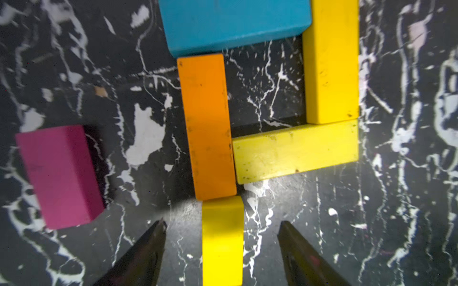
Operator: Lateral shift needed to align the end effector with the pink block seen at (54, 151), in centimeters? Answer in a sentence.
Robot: It comes to 10.3 cm to the left.
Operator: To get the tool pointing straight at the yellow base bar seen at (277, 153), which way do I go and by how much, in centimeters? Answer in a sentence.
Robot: Move the gripper 3.6 cm to the right and 3.2 cm up.
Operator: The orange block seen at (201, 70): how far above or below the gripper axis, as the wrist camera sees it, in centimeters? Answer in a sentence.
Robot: Move 7.9 cm up.
